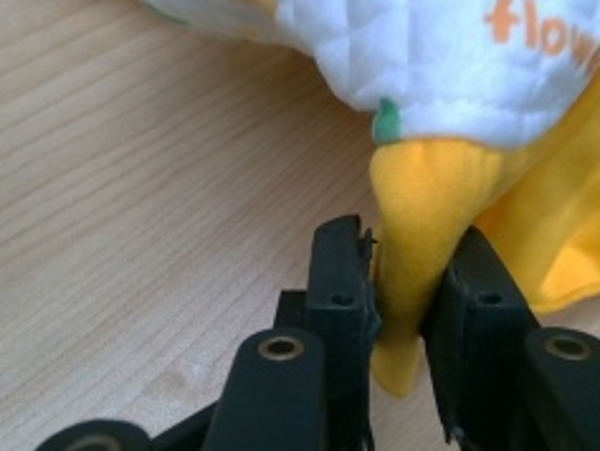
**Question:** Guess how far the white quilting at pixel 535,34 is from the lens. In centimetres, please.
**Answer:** 7.4 centimetres from the camera.

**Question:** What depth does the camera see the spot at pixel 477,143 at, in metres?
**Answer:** It's roughly 0.076 metres from the lens.

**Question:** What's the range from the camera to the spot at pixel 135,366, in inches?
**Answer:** I'd estimate 5.7 inches.

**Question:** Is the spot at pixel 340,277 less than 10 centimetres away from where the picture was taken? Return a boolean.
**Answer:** True

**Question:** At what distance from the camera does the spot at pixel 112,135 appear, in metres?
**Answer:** Depth: 0.175 metres.

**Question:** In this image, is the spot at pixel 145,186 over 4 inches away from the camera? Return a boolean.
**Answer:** True

